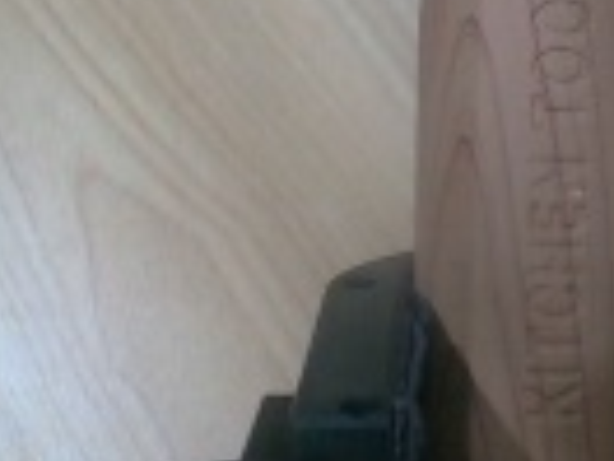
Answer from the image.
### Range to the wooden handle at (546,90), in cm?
8.5 cm

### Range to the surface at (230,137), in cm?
17.6 cm

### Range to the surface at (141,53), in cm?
18.3 cm

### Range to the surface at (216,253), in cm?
17.1 cm

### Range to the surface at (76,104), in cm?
18.2 cm

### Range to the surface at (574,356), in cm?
8.7 cm

